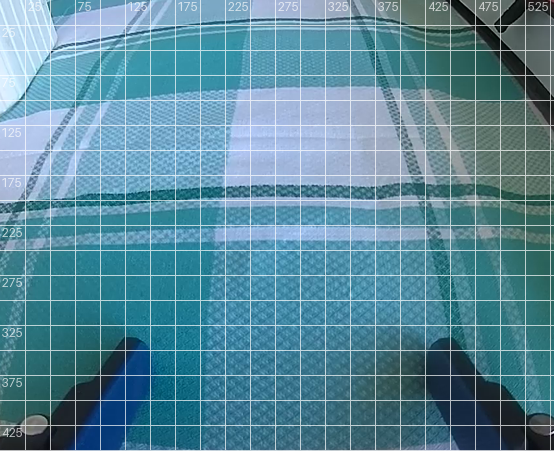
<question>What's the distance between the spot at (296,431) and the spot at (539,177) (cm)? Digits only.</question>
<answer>15.7</answer>
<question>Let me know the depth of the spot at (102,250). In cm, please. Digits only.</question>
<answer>14.3</answer>
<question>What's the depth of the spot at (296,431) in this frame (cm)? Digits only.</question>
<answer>10.2</answer>
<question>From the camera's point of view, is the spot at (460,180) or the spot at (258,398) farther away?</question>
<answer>spot at (460,180)</answer>
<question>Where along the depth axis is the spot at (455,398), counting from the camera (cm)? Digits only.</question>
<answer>8.6</answer>
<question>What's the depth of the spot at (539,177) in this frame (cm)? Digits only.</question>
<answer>16.2</answer>
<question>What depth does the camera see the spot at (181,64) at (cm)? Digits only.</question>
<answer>22.9</answer>
